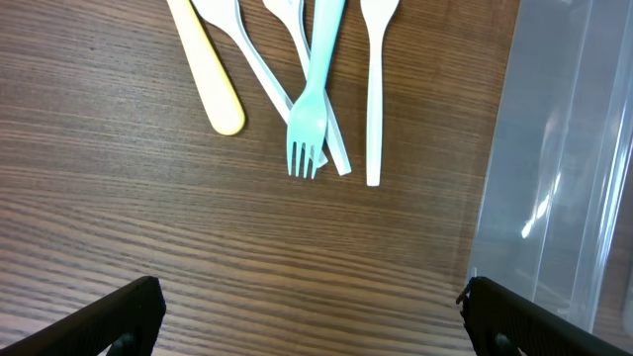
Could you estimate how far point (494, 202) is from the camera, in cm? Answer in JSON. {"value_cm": 23.2}
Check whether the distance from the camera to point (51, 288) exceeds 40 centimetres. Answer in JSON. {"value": false}
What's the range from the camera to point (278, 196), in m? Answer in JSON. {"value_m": 0.216}
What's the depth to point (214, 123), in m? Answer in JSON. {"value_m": 0.206}
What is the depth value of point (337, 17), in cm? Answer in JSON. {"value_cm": 21.2}
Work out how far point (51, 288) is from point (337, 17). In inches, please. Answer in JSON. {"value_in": 10.0}
